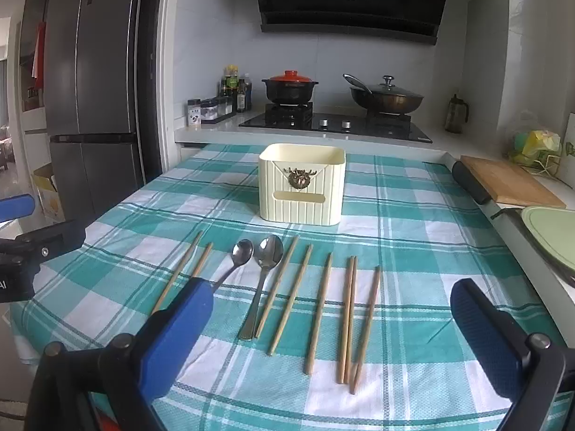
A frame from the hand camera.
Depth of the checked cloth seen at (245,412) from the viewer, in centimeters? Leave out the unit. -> 20.8
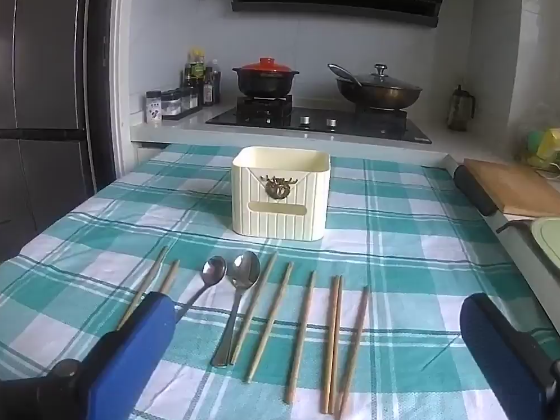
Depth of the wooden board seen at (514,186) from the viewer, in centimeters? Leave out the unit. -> 68.9
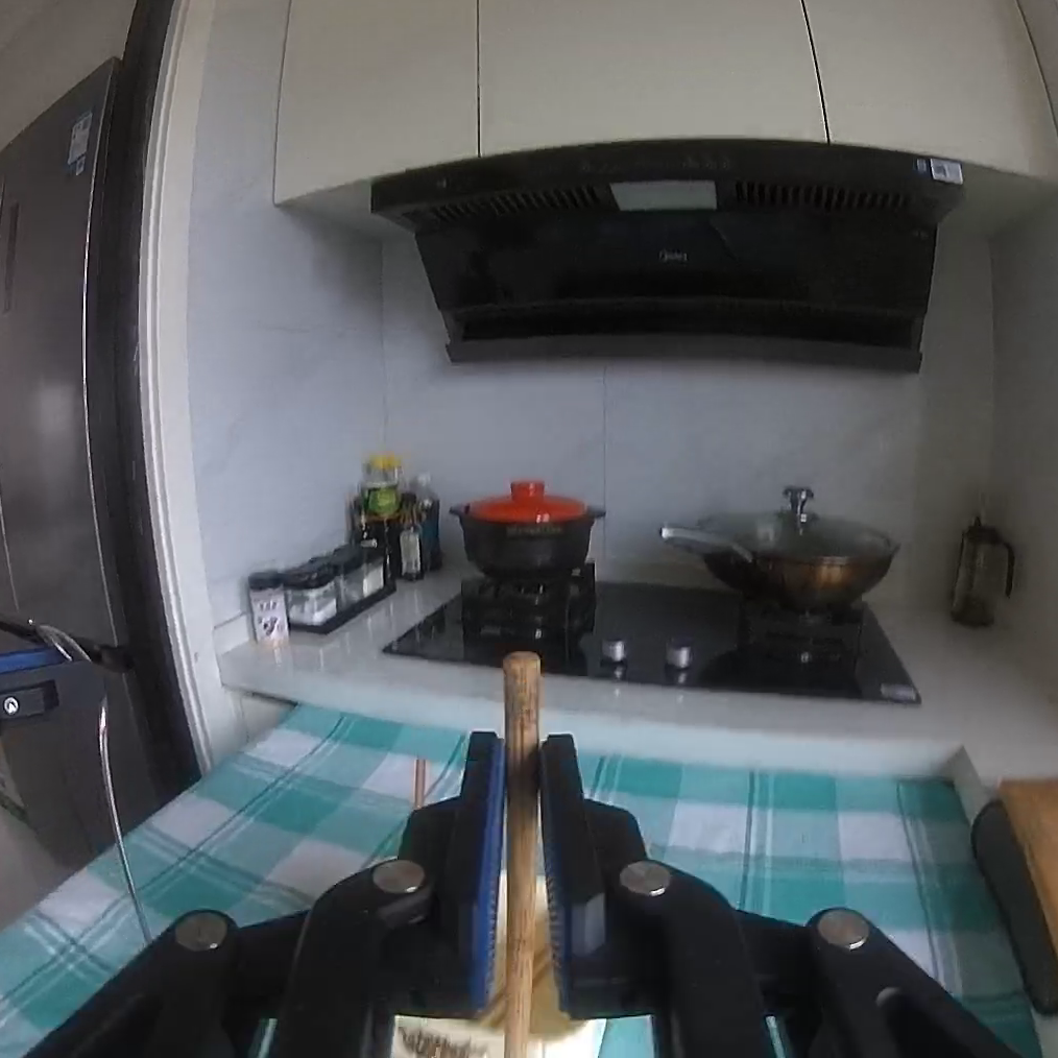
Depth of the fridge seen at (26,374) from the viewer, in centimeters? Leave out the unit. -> 86.8
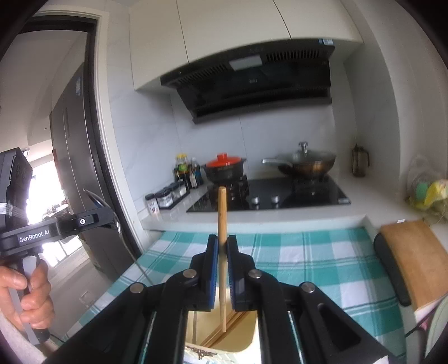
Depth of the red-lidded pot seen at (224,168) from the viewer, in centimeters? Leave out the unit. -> 83.9
